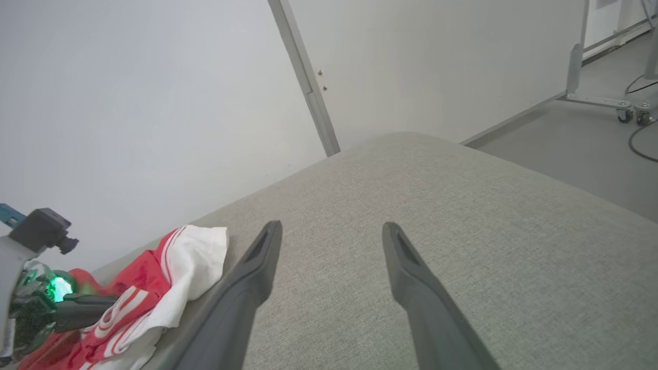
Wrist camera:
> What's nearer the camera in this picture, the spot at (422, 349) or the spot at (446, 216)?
the spot at (422, 349)
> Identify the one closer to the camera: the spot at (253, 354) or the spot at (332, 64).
the spot at (253, 354)
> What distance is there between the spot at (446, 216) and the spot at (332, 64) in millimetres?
about 489 mm
